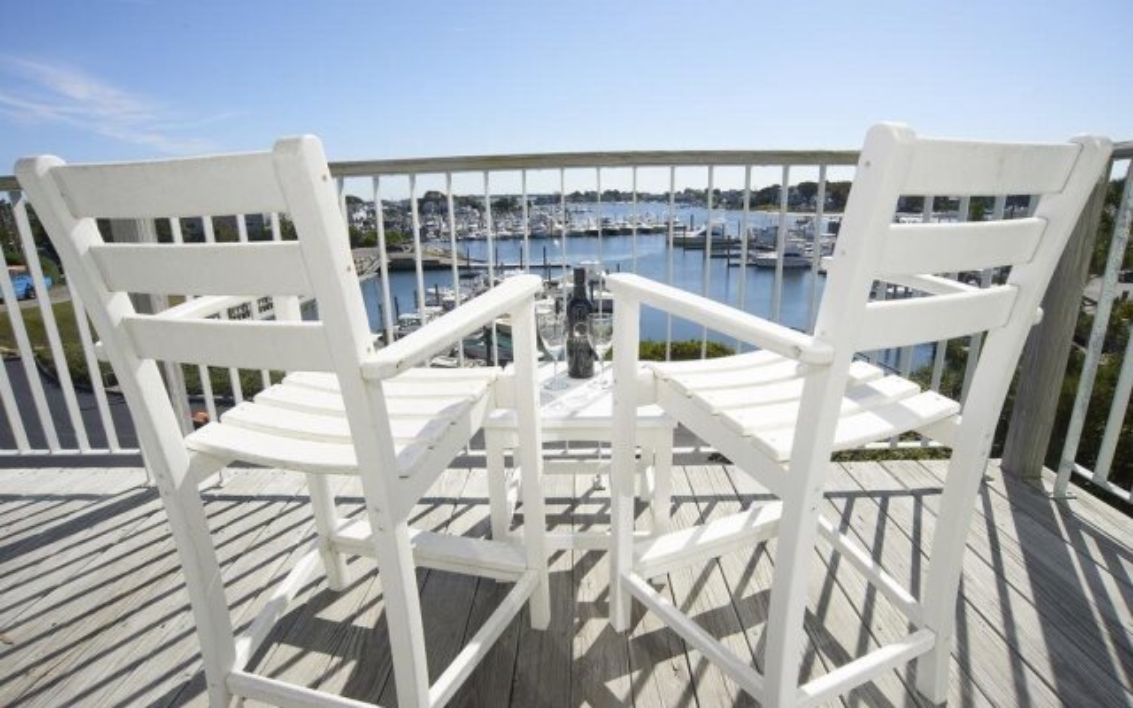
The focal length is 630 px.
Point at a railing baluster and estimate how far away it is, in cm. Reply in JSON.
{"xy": [1094, 356], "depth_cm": 180.1}
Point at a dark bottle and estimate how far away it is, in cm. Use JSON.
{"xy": [579, 330], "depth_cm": 167.2}
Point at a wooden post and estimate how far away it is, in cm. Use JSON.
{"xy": [1048, 349], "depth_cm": 187.9}
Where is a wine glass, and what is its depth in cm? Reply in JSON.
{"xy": [553, 342], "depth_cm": 168.9}
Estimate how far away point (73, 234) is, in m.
0.988
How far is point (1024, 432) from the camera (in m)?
2.006
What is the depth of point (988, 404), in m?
1.124
